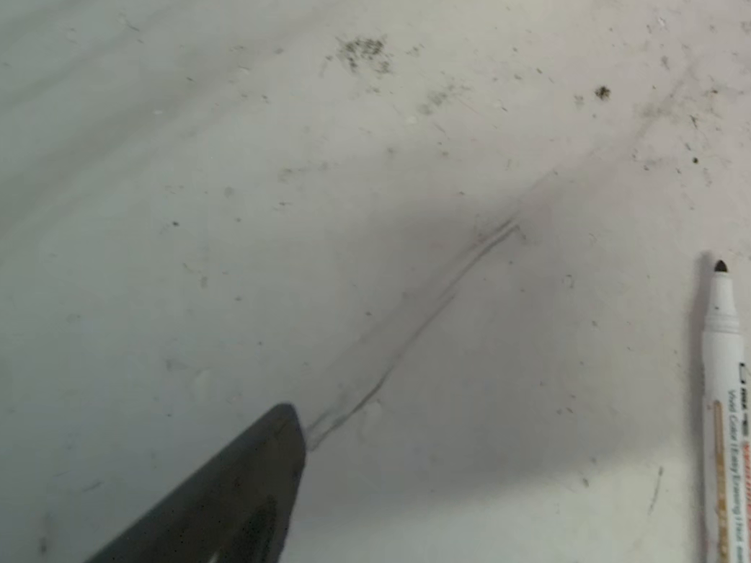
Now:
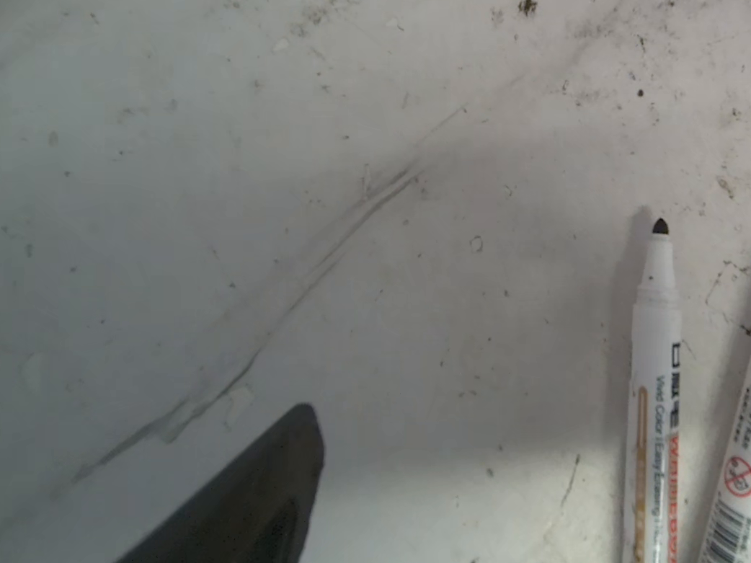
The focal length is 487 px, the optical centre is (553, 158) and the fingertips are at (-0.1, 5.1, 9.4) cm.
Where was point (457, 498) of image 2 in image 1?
[557, 506]
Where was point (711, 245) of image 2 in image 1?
out of view
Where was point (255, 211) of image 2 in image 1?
[388, 252]
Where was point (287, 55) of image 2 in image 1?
[415, 128]
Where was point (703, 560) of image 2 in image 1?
out of view
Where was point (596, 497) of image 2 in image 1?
[678, 507]
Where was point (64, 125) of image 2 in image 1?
[238, 182]
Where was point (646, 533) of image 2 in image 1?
[729, 531]
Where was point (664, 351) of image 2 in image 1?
[733, 369]
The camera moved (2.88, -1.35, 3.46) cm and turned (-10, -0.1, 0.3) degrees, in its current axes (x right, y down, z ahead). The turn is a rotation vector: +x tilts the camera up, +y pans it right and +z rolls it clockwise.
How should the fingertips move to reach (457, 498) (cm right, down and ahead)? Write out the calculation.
Same point in image 1: (557, 506)
Lens distortion: small
Corrected for the turn = (557, 506) rotated by (10, 0.1, -0.3) degrees = (559, 391)
Disparity in y = 391 − 498 = -107 px
Pixels from centre = 391 − 158 = 233 px
Depth = (focal length × move down − pixels from centre × move ahead) ÷ disparity = (487 × (-1.35) − 233 × 3.46) ÷ (-107) = (-657.45 − 806.18) ÷ (-107) = -1463.63 ÷ (-107) = 13.7 cm
Right of the camera ≈ -2.7 cm
Down from the camera ≈ 9.0 cm
From the fingertips = (right, down, depth) − fingertips = (-2.7, 9.0, 13.7) − (-0.1, 5.1, 9.4) = (-2.6, 3.9, 4.3) cm
If I closed now, would that point be between the fingertips? no
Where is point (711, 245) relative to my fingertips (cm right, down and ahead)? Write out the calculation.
Same point in image 1: out of view, so can't triangulate
Depth by eye ≈ 15.0 cm
Right of the camera ≈ 4.9 cm
Down from the camera ≈ 2.5 cm
From the fingertips = (right, down, depth) − fingertips = (4.9, 2.5, 15.0) − (-0.1, 5.1, 9.4) = (5.0, -2.6, 5.6) cm
If I closed now, would that point be between the fingertips? no
